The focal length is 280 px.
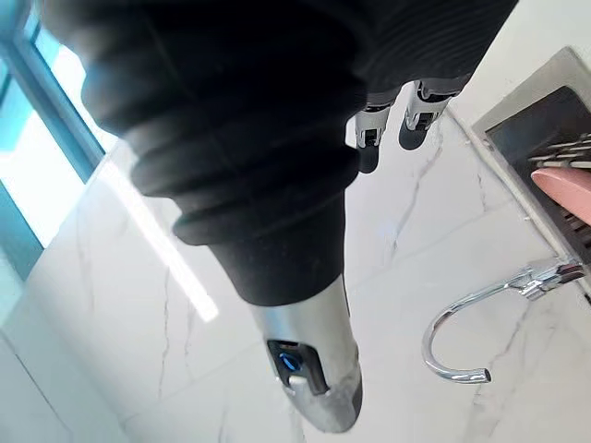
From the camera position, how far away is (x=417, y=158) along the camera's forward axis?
1.634 ft

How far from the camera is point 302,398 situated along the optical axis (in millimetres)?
79

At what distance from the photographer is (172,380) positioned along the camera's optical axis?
71.2cm

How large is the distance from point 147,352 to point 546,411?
0.85m

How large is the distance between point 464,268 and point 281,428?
50.0 cm

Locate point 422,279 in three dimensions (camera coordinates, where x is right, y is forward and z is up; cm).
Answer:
(24.5, 50.9, -8.5)

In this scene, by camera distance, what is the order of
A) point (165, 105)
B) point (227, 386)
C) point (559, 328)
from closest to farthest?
point (165, 105) < point (559, 328) < point (227, 386)

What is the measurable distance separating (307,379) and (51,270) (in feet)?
3.43

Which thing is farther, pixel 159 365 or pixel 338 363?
pixel 159 365

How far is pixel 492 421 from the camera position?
1.588 ft

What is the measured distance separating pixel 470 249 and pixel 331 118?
20.59 inches

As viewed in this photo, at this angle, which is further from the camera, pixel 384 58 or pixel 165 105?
pixel 384 58

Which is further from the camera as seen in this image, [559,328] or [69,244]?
[69,244]

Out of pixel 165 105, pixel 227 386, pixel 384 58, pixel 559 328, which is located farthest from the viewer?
pixel 227 386

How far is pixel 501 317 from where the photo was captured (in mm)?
466

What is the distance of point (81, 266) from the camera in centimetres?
78.5

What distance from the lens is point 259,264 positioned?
0.210 ft

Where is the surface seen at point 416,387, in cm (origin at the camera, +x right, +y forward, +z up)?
(24.0, 52.3, -29.0)

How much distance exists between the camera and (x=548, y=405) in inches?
17.78

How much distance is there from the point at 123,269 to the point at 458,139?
0.80 m

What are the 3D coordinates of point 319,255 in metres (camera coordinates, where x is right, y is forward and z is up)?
(0.008, 0.068, -0.005)

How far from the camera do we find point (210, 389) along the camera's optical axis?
67.3cm

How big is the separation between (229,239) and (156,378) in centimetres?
83.6
